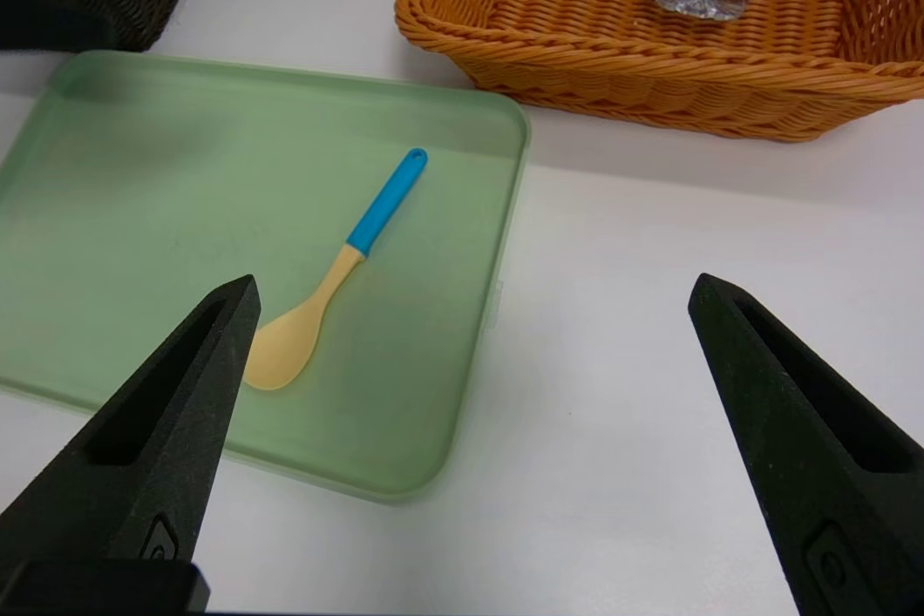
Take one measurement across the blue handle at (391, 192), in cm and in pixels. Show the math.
Physical size ≈ 7.8 cm
Endpoints: (356, 248), (420, 149)
Size in pixels = √((420 − 356)² + (248 − 149)²) = 118 px
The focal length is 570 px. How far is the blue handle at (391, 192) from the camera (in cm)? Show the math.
Depth = focal length × physical size ÷ size in pixels = 570 × 7.8 ÷ 118 = 37.7 cm
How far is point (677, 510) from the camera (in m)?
0.29
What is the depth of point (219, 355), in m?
0.10
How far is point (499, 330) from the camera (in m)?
0.33
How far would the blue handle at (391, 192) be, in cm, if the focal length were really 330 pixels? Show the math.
Depth = focal length × physical size ÷ size in pixels = 330 × 7.8 ÷ 118 = 21.8 cm
